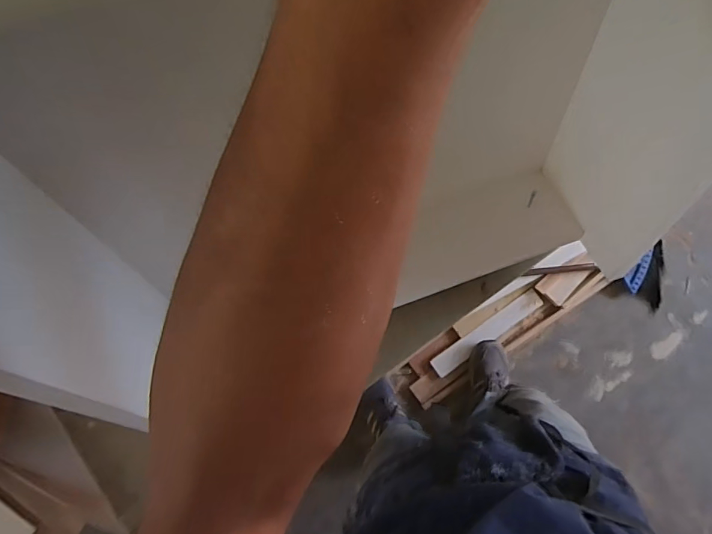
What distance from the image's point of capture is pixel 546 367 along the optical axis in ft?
4.316

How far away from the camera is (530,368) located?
4.341 feet

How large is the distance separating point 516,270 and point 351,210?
0.494 m

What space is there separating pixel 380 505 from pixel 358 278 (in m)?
0.412

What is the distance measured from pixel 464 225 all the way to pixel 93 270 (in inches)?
18.22

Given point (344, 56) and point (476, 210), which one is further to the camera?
point (476, 210)

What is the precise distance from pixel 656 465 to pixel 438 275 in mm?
1077

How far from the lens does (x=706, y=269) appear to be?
1.345 m

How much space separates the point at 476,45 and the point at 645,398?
1185mm

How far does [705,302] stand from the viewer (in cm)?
133.3

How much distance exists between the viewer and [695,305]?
1.332m

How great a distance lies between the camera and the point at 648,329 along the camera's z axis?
52.17 inches

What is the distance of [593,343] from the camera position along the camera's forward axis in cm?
132.0

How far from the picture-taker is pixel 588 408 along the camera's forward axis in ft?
4.242

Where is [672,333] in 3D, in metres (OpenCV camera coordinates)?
(0.916, 0.192, 1.322)

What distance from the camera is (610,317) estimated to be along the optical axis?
1.329 metres

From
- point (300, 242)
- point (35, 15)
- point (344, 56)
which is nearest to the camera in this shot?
point (344, 56)

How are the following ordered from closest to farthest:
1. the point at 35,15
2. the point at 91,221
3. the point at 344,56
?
the point at 344,56 < the point at 35,15 < the point at 91,221

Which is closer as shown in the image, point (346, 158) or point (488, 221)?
point (346, 158)

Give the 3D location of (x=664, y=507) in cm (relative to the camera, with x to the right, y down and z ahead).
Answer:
(83.8, 65.5, 124.2)

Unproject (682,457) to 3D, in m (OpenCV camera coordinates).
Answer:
(0.903, 0.528, 1.265)

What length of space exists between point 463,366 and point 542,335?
253 millimetres

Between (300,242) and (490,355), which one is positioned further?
(490,355)
